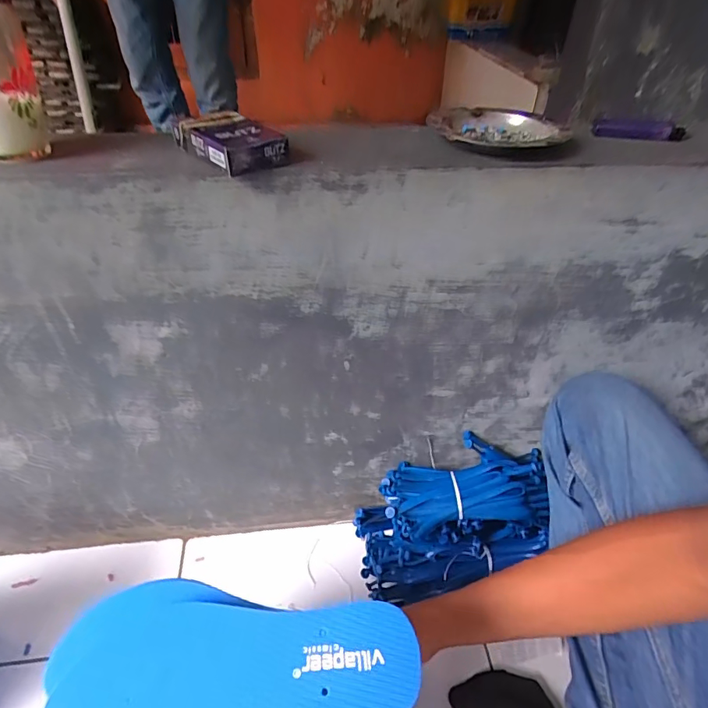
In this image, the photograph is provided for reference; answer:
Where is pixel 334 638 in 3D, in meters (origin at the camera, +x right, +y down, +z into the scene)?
(-0.014, 0.206, 0.321)

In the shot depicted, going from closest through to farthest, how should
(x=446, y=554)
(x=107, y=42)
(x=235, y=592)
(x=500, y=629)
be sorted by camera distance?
(x=500, y=629), (x=446, y=554), (x=235, y=592), (x=107, y=42)

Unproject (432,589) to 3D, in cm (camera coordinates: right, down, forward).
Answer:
(9.7, 29.1, 54.7)

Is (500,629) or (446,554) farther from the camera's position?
(446,554)

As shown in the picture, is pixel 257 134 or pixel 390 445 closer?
pixel 257 134

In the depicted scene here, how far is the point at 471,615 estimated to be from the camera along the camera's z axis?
41.3cm

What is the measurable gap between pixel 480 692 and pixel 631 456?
0.326 m

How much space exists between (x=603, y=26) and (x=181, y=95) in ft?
3.506

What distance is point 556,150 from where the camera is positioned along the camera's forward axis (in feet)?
1.152

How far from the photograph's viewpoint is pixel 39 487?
1.810 feet

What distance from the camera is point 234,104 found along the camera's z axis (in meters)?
1.202

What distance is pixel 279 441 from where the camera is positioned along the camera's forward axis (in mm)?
547

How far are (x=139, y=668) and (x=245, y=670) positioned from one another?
0.235ft

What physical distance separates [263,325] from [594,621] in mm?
381

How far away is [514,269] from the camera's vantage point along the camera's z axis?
41.7 cm

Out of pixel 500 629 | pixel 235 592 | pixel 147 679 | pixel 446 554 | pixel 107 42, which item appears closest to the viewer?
pixel 147 679

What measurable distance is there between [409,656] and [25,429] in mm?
453

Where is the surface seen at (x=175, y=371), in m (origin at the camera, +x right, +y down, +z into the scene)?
(-0.184, 0.018, 0.455)

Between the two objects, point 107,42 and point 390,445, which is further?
point 107,42

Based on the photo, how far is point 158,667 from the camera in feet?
1.001

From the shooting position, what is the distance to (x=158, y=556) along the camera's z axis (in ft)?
2.091

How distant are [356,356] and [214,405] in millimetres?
169

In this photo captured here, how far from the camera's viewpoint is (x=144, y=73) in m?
1.172
